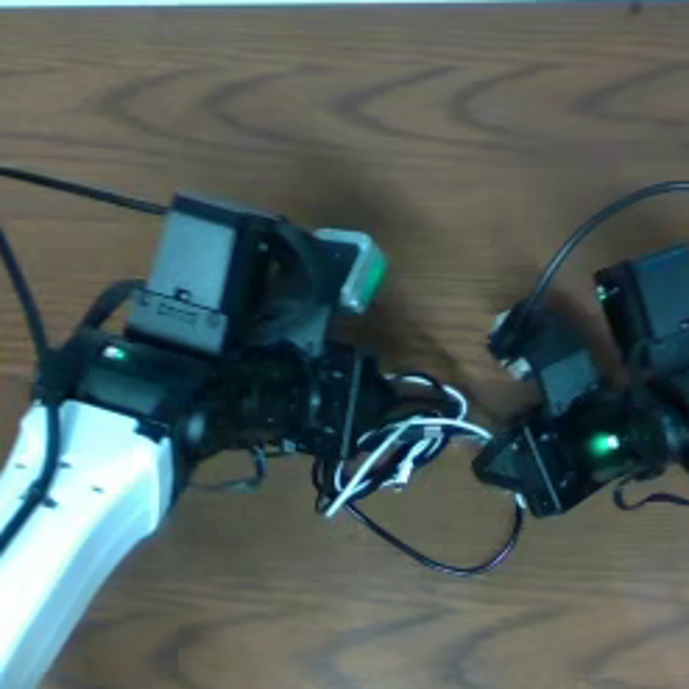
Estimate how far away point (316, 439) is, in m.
0.72
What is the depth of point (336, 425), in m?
0.71
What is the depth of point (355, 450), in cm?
71.1
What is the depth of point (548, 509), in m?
0.80
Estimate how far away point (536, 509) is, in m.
0.81
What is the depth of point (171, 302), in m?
0.62
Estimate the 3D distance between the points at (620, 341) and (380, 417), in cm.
15.2
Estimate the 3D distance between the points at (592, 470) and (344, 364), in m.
0.19
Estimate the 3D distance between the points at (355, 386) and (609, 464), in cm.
18.5
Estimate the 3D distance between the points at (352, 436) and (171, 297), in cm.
14.0
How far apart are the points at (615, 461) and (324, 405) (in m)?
0.19
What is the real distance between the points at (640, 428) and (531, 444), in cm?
6.9
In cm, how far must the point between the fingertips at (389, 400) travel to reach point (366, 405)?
1.9
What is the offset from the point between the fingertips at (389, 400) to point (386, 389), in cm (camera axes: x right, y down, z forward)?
-0.2, -0.6, -2.1
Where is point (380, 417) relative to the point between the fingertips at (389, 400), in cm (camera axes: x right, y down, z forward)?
-0.6, 1.1, -1.9
